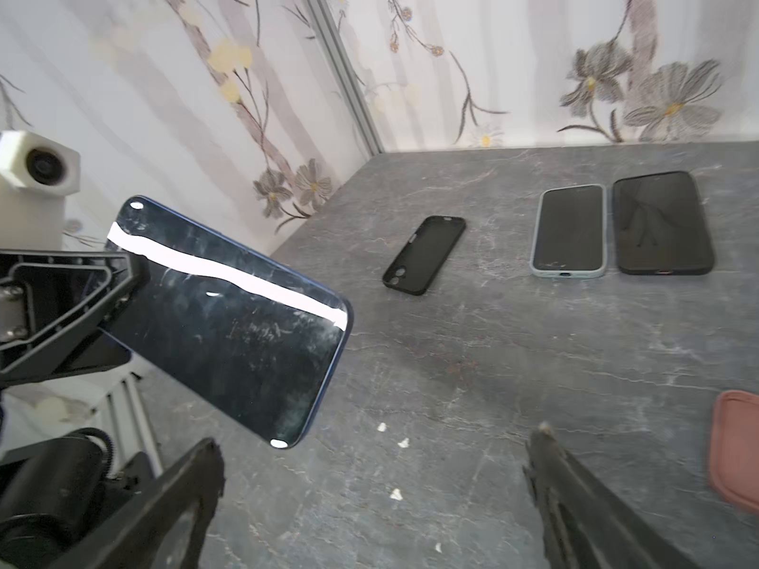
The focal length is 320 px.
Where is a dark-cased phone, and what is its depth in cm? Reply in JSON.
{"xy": [236, 325], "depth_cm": 15.5}
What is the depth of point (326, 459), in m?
0.338
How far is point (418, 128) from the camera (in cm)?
75.7
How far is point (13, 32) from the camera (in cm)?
43.9
